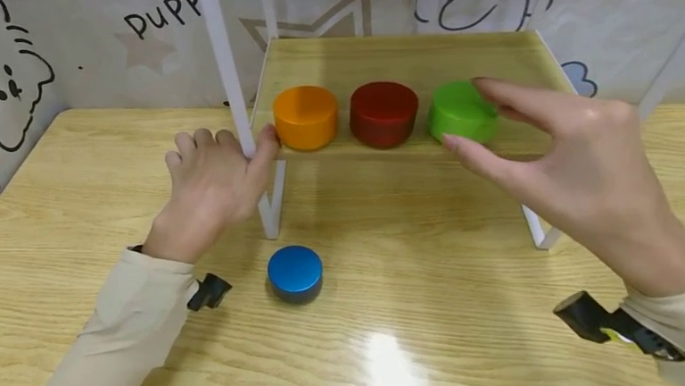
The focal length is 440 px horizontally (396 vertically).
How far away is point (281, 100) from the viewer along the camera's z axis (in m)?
0.359

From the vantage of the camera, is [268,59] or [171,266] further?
[268,59]

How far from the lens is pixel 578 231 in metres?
0.269

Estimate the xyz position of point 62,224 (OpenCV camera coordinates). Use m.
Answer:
(-0.344, 0.046, 0.504)

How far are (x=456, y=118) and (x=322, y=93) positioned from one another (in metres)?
0.109

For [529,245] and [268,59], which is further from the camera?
[529,245]

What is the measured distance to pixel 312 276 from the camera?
1.411 feet

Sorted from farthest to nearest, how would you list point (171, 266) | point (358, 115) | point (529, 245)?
point (529, 245) > point (358, 115) > point (171, 266)

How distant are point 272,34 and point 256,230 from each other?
0.831ft

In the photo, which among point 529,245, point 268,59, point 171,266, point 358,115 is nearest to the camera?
point 171,266

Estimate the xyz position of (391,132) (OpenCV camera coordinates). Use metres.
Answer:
(0.039, -0.055, 0.363)

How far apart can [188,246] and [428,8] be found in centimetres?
43.0

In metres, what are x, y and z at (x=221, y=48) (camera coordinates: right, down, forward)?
(-0.078, -0.104, 0.269)

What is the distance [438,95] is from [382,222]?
20.3 centimetres

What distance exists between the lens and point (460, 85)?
351 millimetres

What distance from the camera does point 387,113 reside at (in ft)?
1.169

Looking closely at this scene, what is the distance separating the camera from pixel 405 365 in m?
0.425

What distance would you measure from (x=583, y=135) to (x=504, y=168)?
0.046m

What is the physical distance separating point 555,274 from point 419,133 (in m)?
0.225

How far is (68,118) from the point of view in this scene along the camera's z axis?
63.5 centimetres

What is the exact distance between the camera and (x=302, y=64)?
17.74 inches

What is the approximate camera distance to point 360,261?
1.601 feet
